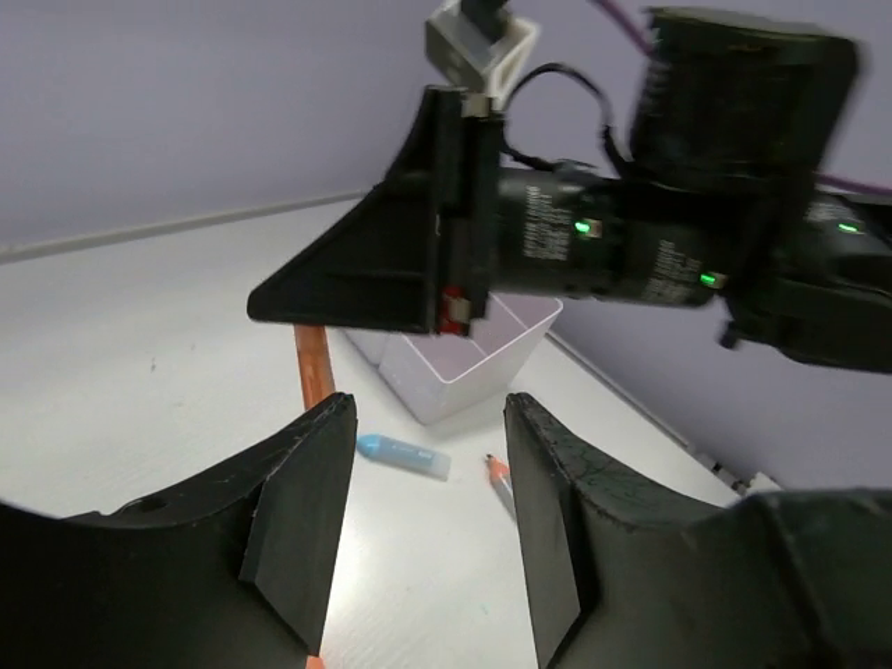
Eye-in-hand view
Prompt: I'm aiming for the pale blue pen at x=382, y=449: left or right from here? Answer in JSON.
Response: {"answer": "left"}

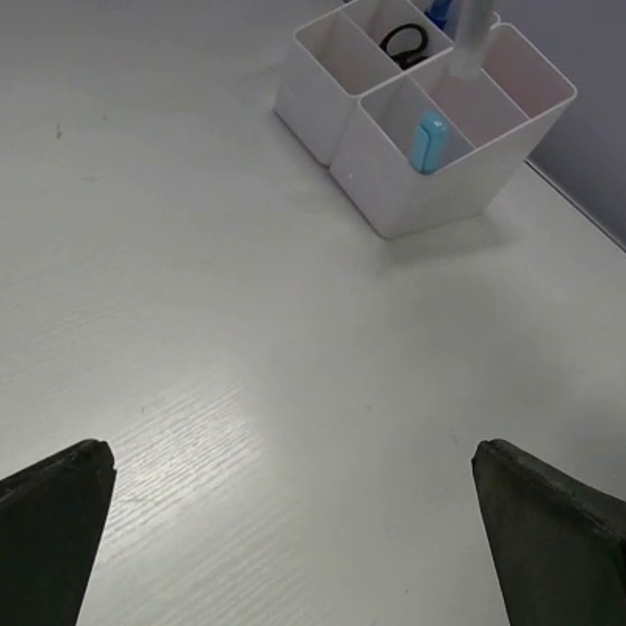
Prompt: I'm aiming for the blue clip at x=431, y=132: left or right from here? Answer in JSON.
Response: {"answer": "right"}

